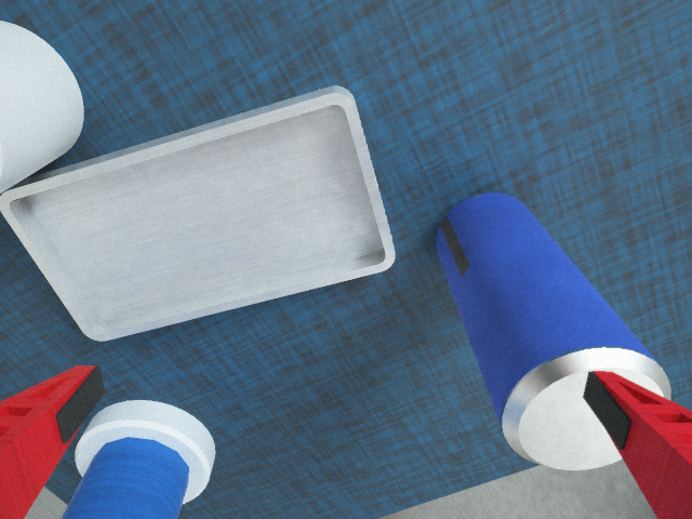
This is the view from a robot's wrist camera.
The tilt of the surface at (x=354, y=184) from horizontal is 0 deg.
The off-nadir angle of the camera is 29 deg.
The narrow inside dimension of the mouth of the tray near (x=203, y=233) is 3.3 inches.
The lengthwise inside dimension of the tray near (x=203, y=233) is 6.7 inches.
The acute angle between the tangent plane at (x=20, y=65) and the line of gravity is 0 deg.
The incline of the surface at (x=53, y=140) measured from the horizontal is 90 deg.
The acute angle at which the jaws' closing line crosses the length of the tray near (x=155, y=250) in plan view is 17 deg.
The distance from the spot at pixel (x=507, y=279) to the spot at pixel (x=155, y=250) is 7.3 inches.
